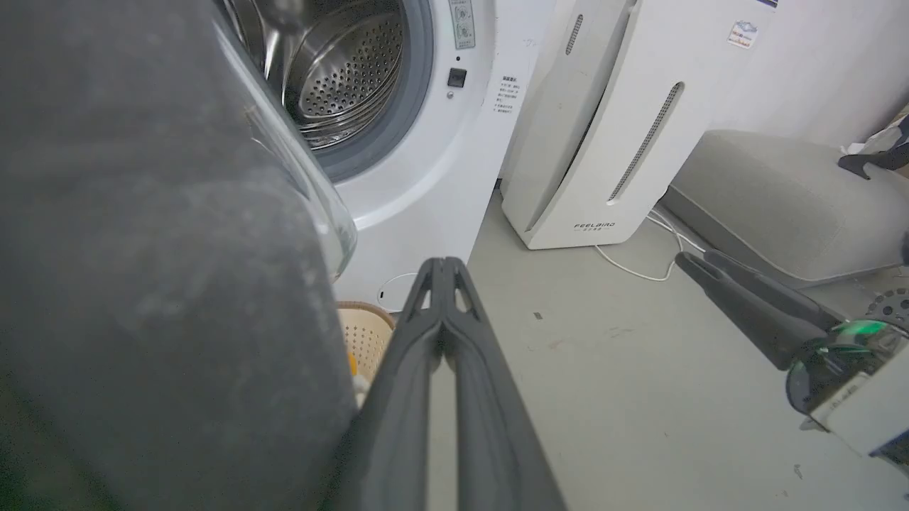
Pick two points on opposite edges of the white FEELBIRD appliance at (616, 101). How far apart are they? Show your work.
True size ~ 40.9 cm
Edge pixels: (554, 62), (692, 149)
Apparent size = sqrt((692 - 554)**2 + (149 - 62)**2) = 163 px
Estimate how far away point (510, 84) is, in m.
0.44
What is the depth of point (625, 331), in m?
0.82
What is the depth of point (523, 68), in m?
0.43
